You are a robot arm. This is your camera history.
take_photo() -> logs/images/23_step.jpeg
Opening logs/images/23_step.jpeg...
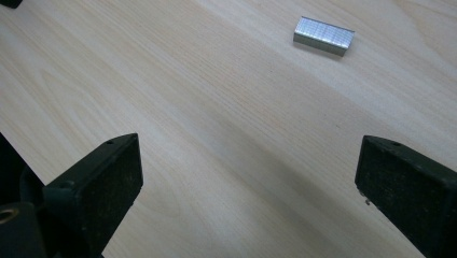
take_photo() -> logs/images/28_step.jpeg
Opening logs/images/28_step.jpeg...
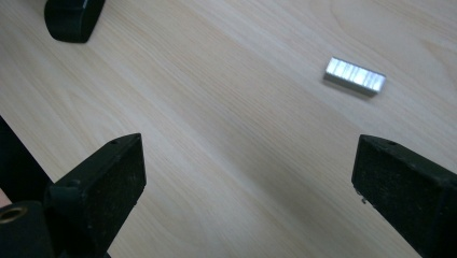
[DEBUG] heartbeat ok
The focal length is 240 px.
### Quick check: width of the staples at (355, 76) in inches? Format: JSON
{"value_in": 0.6}

